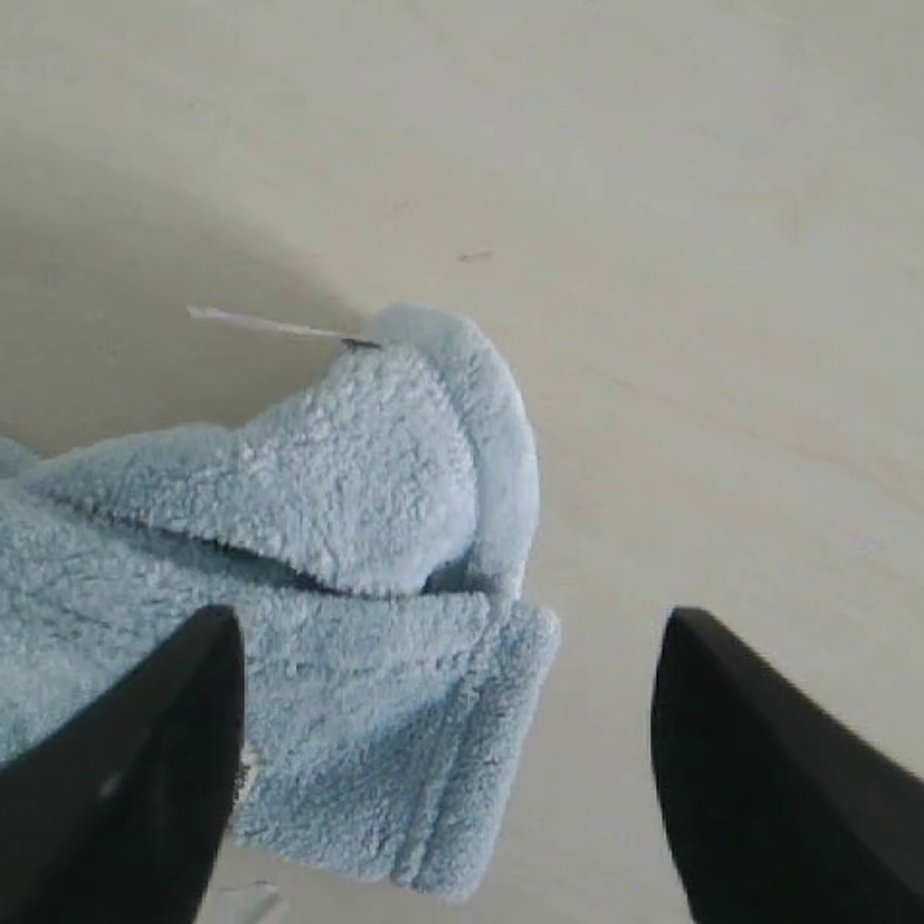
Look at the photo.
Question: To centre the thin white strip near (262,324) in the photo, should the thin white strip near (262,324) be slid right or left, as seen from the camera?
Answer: Right.

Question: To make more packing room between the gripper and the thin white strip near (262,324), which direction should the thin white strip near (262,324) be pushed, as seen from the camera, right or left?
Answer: Left.

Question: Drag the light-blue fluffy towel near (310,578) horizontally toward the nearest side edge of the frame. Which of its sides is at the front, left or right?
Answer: Left.

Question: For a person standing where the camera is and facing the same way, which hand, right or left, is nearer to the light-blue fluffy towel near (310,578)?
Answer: Left.

